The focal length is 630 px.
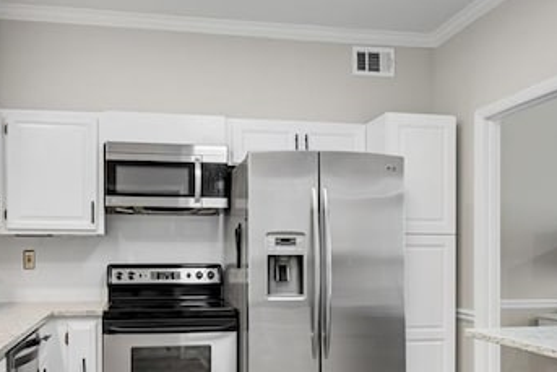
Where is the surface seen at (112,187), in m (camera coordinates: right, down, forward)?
(-1.02, 0.01, 3.86)

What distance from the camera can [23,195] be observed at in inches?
149

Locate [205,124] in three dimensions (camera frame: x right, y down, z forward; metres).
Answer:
(-0.47, -0.39, 4.11)

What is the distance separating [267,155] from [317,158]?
296 millimetres

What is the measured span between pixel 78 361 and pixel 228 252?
1144 millimetres

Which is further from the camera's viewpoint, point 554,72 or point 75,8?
point 75,8

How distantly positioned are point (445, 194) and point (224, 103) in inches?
64.1

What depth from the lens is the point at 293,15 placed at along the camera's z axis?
4.35 meters

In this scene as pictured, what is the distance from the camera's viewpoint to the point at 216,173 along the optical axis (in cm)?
401

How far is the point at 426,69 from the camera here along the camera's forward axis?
484cm

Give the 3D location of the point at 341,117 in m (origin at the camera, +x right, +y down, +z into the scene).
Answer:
(0.46, -0.49, 4.67)

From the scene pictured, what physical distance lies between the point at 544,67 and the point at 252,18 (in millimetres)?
1919

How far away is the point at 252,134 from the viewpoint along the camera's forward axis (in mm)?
4236

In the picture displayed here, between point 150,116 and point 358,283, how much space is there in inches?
66.3

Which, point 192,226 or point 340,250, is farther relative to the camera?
point 192,226

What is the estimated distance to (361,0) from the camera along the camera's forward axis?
13.5 feet

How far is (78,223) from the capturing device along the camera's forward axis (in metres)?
3.86

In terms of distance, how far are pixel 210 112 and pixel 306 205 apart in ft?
3.92

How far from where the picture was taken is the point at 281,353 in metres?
3.52

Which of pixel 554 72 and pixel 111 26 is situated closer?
pixel 554 72

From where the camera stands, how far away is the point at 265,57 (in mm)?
4566
